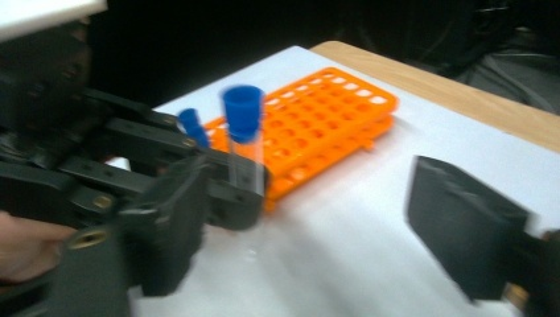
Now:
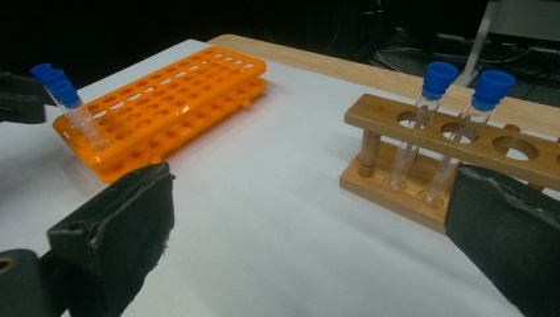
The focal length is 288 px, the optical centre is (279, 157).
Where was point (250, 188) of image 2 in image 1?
[376, 264]
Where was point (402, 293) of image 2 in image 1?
out of view
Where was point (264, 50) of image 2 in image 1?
[379, 67]
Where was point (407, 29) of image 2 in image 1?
[536, 31]
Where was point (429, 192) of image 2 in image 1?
out of view
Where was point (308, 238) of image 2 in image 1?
out of view
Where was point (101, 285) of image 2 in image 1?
on the gripper
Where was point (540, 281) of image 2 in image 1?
on the gripper
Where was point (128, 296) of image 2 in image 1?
on the gripper
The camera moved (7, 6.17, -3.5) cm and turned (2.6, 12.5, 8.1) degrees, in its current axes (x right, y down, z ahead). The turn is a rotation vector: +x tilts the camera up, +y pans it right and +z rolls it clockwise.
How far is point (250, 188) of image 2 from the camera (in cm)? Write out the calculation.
Same point in image 1: (376, 264)
Lens distortion: small
With the camera's turn undone = (376, 264) rotated by (-2.6, -12.5, -8.1) degrees = (325, 263)
Shift in x = 325 - 250 = 75 px
Pixels from centre = 325 - 279 = 46 px
Depth = (focal length · move right - pixels from centre · move ahead) / shift = (288 · 7 - 46 · (-3.5)) / 75 = (2016 - (-161)) / 75 = 2177 / 75 = 29.0 cm
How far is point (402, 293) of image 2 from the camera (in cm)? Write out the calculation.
Same point in image 1: out of view, so can't triangulate
Depth ≈ 19.8 cm
